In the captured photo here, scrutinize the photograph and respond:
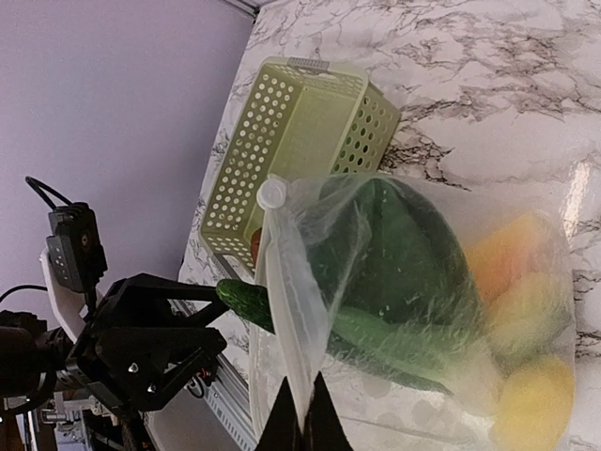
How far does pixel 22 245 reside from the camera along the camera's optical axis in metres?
0.531

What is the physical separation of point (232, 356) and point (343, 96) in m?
0.460

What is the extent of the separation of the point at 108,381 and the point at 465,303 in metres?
0.276

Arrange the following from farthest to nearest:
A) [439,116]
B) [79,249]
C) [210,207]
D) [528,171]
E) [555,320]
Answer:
[210,207] > [439,116] > [528,171] > [555,320] > [79,249]

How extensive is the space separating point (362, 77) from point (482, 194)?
16.1 cm

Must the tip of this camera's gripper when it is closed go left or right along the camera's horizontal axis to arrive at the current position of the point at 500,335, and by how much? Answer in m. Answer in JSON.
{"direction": "right", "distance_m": 0.172}

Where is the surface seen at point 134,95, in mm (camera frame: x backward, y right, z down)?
(-608, -342, -276)

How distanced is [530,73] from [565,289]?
20.6 centimetres

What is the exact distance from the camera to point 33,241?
1.795 ft

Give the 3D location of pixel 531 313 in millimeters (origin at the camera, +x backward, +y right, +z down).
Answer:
(-214, 201, 76)

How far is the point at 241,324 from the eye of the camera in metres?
0.521

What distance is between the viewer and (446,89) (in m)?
0.307

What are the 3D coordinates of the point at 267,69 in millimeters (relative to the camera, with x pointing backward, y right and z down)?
(-431, -37, -220)

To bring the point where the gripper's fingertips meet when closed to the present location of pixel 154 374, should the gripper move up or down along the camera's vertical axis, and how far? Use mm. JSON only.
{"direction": "down", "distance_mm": 48}

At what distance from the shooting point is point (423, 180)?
317mm

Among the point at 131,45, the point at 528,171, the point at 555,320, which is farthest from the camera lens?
the point at 131,45

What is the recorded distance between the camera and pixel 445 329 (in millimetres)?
229

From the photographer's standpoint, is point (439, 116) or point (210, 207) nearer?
point (439, 116)

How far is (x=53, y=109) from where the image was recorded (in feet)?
1.653

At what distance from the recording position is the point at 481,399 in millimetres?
211

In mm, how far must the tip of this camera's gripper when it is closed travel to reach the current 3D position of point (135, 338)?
126

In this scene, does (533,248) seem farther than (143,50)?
No

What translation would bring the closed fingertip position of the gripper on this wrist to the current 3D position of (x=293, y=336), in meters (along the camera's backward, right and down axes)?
(0.006, -0.001, -0.020)

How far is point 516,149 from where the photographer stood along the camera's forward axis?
24.8 centimetres

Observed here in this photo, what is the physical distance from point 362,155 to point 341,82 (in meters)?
0.096

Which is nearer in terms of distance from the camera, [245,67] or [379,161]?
[379,161]

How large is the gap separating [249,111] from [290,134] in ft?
0.246
